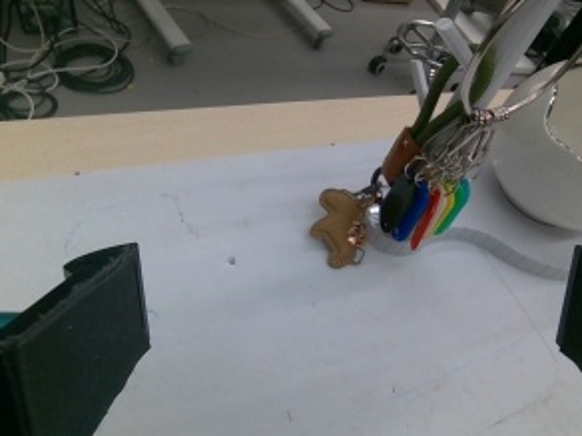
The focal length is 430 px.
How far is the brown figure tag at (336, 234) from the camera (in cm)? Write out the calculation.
Real span ≈ 5.6 cm
Edge pixels: (335, 267), (339, 190)
Span in pixels = √((339 − 335)² + (267 − 190)²) = 77 px
Distance = focal length × real span / span in pixels = 430 × 5.6 / 77 = 31.3 cm
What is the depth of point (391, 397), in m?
0.251
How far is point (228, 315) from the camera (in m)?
0.256
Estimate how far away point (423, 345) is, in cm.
27.7
